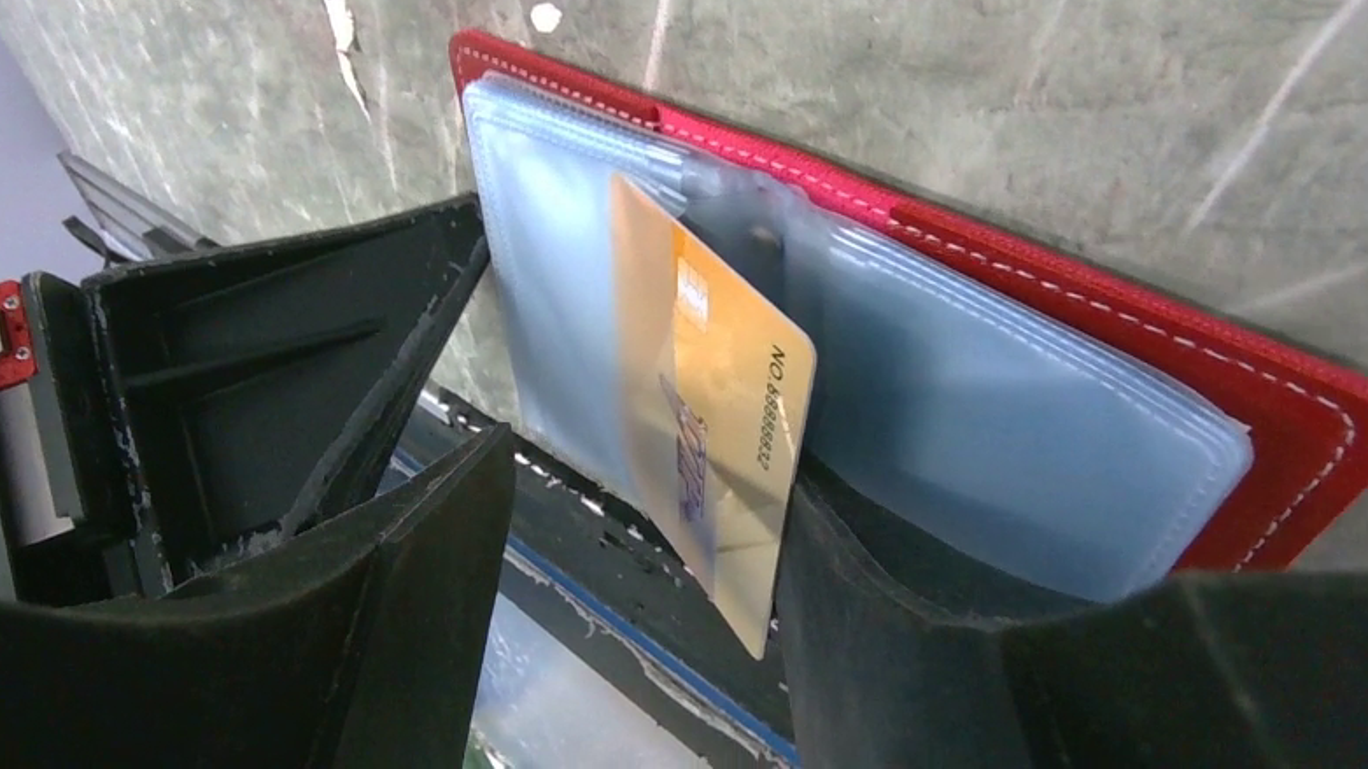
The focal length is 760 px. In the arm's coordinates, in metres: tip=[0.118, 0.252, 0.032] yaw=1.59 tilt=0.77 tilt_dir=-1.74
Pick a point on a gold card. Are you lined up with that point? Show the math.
Gold card: at (722, 403)
Spot straight below the gripper: (653, 425)
Offset right in the image ≈ 0.019 m
Offset up in the image ≈ 0.023 m
Image right, in the arm's axes = (cos(yaw), sin(yaw)) = (cos(1.59), sin(1.59)) = (-0.019, 1.000)
Image up, in the arm's axes = (-sin(yaw), cos(yaw)) = (-1.000, -0.019)
Move = offset right × image right + offset up × image up = 0.019 × (-0.019, 1.000) + 0.023 × (-1.000, -0.019) = (-0.023, 0.019) m
Goal = tip + move = (0.118, 0.252) + (-0.023, 0.019) = (0.095, 0.271) m
Length of the move = √((-0.023)² + 0.019²) = 0.030 m
Lined up (within 0.02 m)? 0.030 ≥ 0.02, so no
